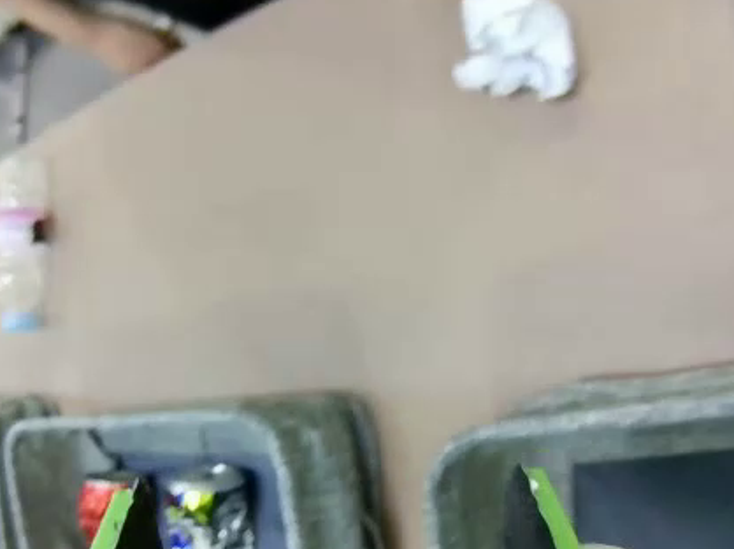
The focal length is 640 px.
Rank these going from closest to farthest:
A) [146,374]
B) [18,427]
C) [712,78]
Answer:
[712,78] < [18,427] < [146,374]

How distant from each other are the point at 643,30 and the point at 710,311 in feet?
0.464

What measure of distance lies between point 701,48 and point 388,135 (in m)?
0.183

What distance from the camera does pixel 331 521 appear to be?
312 millimetres

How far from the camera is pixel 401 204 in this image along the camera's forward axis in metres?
0.363

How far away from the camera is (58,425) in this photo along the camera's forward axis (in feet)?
1.278

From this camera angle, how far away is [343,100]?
0.389m

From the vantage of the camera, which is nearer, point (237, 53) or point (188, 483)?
point (188, 483)

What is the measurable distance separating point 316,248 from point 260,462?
0.143m

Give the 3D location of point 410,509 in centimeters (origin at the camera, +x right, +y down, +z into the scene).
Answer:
(2.6, 13.2, 34.6)

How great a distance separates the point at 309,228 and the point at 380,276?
60mm

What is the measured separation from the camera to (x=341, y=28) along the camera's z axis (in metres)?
0.393

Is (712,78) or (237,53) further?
(237,53)

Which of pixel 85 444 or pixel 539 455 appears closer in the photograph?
pixel 539 455

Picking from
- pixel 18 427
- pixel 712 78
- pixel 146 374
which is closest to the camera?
pixel 712 78

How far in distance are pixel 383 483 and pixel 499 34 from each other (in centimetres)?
25.0

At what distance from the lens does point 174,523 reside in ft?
1.258

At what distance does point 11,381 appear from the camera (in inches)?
23.94

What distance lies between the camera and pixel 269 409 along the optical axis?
1.078 feet

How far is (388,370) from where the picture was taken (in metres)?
0.361

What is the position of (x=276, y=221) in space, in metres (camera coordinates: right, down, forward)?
(-0.058, -0.034, 0.412)

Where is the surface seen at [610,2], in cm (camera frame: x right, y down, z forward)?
(12.9, -14.2, 30.0)

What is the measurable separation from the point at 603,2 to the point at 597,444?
22.2 centimetres
